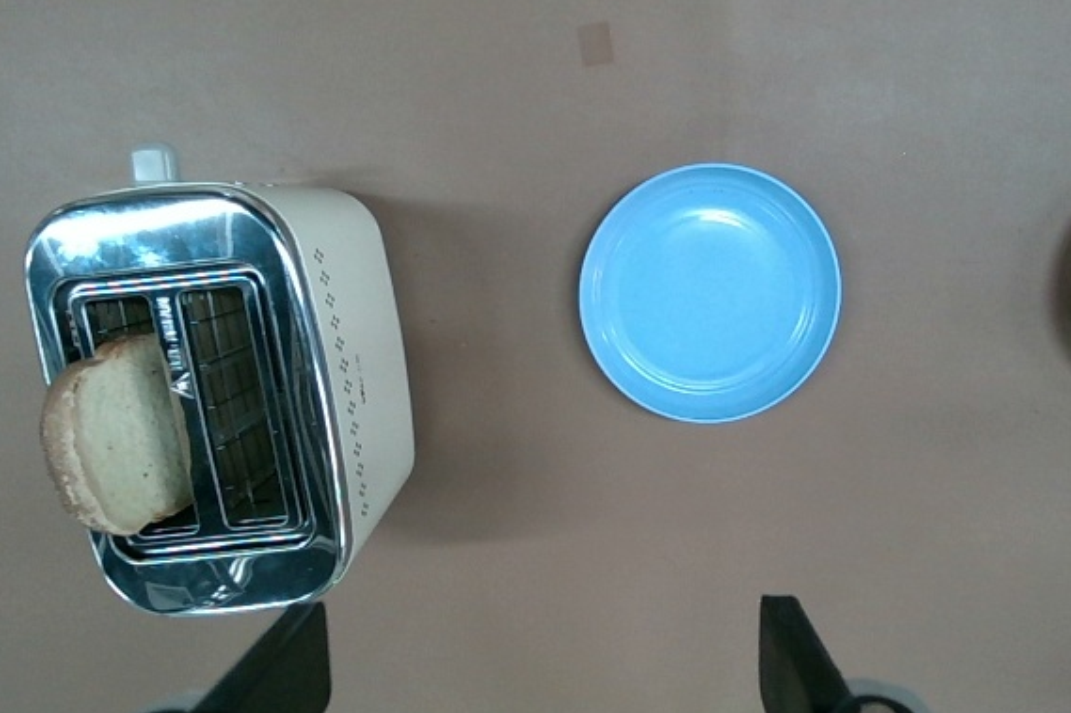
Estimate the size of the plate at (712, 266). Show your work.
True size ≈ 19.9 cm
Edges: (580, 293), (840, 293)
Size in the image = 840 - 580 = 260 px
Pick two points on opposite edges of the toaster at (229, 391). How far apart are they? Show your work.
True size ≈ 24.3 cm
Edges: (188, 183), (273, 606)
Size in the image = √((273 - 188)² + (606 - 183)²) = 431 px
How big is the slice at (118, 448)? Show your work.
True size ≈ 9.5 cm
Edges: (89, 359), (144, 525)
Size in the image = √((144 - 89)² + (525 - 359)²) = 175 px
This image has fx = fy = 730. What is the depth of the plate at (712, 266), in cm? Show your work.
Distance from the camera = focal length · true size / size in the image = 730 · 19.9 / 260 = 55.9 cm
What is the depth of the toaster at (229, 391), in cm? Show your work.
Distance from the camera = focal length · true size / size in the image = 730 · 24.3 / 431 = 41.2 cm
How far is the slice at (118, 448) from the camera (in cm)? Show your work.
Distance from the camera = focal length · true size / size in the image = 730 · 9.5 / 175 = 39.6 cm
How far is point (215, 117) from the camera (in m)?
0.55
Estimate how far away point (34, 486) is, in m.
0.60
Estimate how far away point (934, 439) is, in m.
0.60
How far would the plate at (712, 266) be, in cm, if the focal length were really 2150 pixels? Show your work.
Distance from the camera = focal length · true size / size in the image = 2150 · 19.9 / 260 = 164.6 cm
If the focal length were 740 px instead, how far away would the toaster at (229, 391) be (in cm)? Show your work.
Distance from the camera = focal length · true size / size in the image = 740 · 24.3 / 431 = 41.7 cm
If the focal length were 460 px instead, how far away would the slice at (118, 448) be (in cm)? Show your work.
Distance from the camera = focal length · true size / size in the image = 460 · 9.5 / 175 = 25.0 cm
